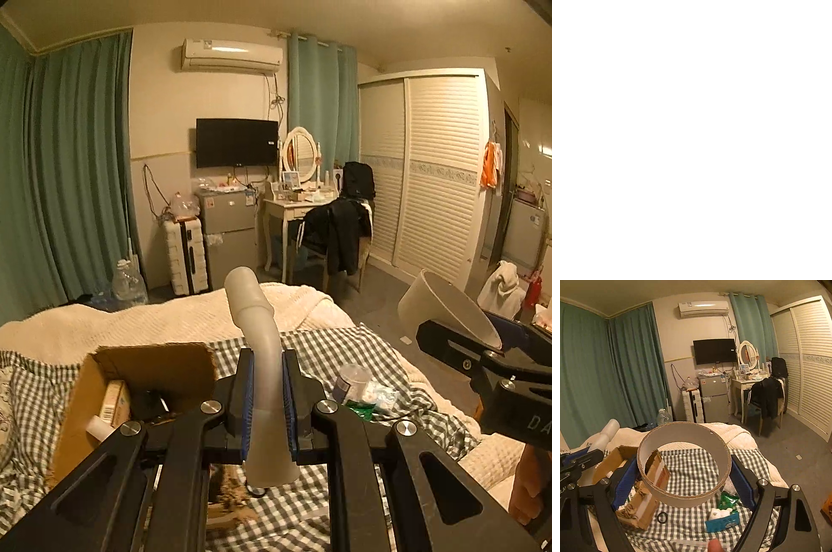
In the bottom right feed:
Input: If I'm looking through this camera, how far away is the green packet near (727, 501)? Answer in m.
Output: around 0.33 m
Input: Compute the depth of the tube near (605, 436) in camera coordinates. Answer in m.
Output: around 0.15 m
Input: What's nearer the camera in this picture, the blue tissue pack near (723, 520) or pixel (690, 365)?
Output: the blue tissue pack near (723, 520)
